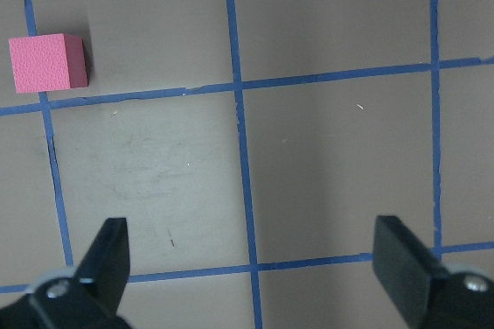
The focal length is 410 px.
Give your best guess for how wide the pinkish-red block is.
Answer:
approximately 7.6cm
